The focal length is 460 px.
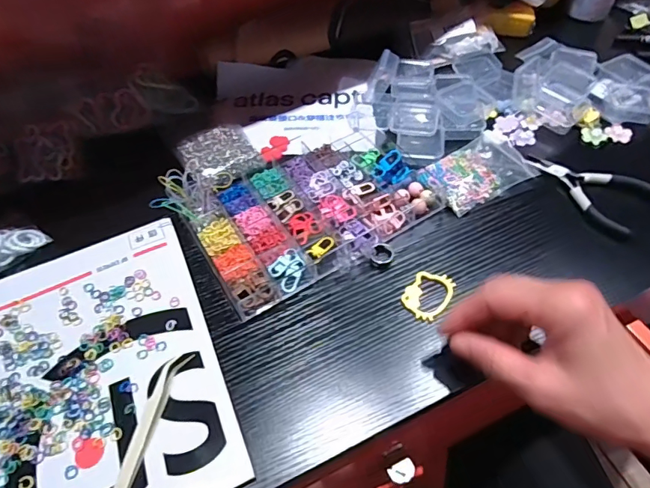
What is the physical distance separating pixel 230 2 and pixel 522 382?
49.2 cm

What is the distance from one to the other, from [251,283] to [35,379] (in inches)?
6.82

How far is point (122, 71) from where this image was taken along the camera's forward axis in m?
0.497

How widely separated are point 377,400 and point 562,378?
0.126 m

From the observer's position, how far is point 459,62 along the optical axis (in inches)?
21.10

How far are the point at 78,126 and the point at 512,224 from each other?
1.451 ft

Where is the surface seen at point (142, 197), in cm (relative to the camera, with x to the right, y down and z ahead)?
(-18.2, -4.6, 46.0)

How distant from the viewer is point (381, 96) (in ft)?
1.681

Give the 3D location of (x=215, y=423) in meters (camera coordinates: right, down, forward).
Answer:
(-0.075, 0.122, 0.314)

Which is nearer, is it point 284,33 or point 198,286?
point 198,286

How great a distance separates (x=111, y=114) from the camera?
0.488m

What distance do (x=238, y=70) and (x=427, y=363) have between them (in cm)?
39.0

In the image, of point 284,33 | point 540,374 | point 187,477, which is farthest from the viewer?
point 284,33

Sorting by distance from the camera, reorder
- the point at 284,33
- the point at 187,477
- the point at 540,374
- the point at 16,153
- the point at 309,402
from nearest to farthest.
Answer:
the point at 540,374 < the point at 187,477 < the point at 309,402 < the point at 16,153 < the point at 284,33

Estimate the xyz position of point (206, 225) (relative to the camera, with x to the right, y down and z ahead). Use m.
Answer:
(-0.107, -0.017, 0.415)

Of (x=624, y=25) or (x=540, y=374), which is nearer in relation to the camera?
(x=540, y=374)

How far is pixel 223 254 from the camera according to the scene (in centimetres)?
39.5

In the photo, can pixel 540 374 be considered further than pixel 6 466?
No

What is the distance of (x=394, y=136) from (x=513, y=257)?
16.7cm

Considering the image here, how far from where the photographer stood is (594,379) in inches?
9.76

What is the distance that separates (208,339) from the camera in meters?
0.354

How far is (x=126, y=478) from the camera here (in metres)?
0.296

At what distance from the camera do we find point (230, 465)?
297 millimetres
